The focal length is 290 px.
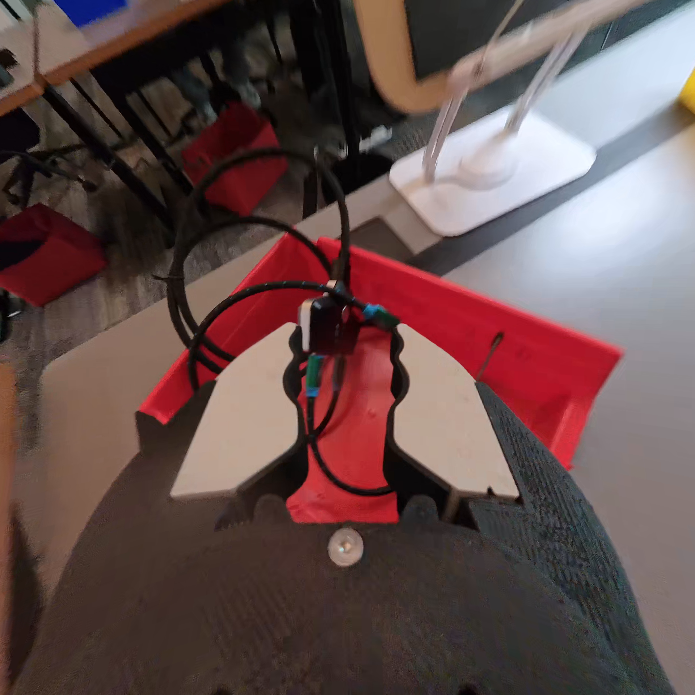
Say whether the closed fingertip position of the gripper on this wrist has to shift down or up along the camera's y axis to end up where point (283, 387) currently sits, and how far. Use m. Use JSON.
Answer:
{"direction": "down", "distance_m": 0.021}

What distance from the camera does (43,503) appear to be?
0.332 meters

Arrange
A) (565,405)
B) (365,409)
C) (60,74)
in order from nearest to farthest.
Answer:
(565,405), (365,409), (60,74)

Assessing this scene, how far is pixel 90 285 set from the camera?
1583 millimetres

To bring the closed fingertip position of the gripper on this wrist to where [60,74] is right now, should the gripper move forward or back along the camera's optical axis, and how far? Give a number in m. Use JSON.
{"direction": "forward", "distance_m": 0.745}

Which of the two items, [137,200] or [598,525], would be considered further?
[137,200]

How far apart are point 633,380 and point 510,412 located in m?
0.282

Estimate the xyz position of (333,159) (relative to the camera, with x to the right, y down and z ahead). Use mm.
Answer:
(-78, -1031, 1596)

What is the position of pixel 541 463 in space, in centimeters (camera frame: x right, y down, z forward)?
(4.6, 2.7, 6.8)

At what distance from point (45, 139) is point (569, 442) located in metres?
3.938

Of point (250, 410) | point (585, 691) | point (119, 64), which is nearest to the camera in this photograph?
point (585, 691)

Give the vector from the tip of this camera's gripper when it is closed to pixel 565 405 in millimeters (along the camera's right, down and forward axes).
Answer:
(169, 54, 82)

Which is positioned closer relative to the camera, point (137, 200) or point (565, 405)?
point (565, 405)

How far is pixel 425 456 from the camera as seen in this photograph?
7.0 cm

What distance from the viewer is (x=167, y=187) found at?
179.1 centimetres

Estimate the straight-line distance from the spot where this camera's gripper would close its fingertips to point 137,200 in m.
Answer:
2.303

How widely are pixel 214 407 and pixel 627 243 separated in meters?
0.440

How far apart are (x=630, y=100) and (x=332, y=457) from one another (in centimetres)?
61.9

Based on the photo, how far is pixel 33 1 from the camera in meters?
1.960

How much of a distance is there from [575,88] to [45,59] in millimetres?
1491

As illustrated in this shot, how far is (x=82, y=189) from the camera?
6.537 ft

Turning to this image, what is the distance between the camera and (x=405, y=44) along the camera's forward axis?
22.2 centimetres

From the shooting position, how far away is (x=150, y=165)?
193.0 centimetres

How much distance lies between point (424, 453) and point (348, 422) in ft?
0.772

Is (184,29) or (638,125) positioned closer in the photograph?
(638,125)

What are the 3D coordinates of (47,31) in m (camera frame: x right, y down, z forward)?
(-1.072, -1.130, 1.042)

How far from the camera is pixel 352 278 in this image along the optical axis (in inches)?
11.50
